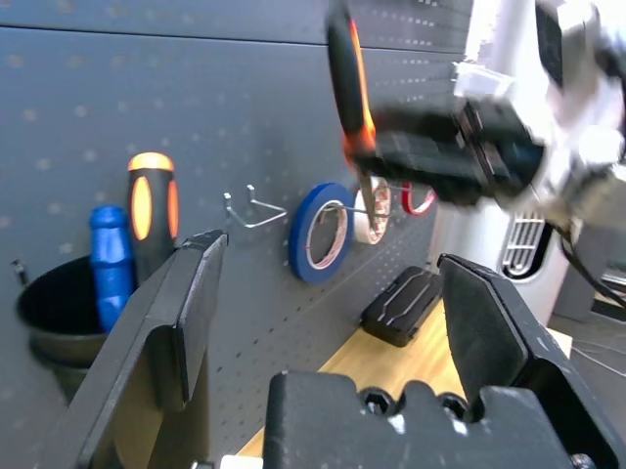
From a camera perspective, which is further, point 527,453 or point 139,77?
point 139,77

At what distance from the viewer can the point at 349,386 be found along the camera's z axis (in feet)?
0.205

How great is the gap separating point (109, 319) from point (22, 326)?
0.167 ft

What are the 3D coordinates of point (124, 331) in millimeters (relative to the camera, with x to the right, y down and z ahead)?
(-37, 19, 78)

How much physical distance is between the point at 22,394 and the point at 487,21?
849mm

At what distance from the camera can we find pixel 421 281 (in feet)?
2.158

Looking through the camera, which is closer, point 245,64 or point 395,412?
point 395,412

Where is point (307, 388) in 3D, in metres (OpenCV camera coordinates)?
(0.000, 0.024, 0.061)

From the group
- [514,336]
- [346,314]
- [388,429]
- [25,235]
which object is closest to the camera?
[388,429]

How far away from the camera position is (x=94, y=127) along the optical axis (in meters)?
0.219

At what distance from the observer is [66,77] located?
0.203 m

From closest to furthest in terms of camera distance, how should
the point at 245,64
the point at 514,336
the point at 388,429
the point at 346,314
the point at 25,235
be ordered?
the point at 388,429
the point at 514,336
the point at 25,235
the point at 245,64
the point at 346,314

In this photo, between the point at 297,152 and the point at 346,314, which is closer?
the point at 297,152

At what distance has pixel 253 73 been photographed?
0.302m

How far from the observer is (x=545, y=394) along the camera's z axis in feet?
0.255

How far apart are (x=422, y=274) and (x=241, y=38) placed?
507 mm

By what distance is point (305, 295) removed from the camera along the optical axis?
1.386ft

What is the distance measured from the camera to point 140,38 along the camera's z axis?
0.229 meters

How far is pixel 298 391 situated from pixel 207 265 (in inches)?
2.13

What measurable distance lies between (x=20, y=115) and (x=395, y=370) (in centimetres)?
51.1

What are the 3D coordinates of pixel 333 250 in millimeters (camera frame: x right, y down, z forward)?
(26, 14, 438)

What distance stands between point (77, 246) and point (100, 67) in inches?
4.06

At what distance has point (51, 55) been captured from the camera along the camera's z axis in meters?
0.197
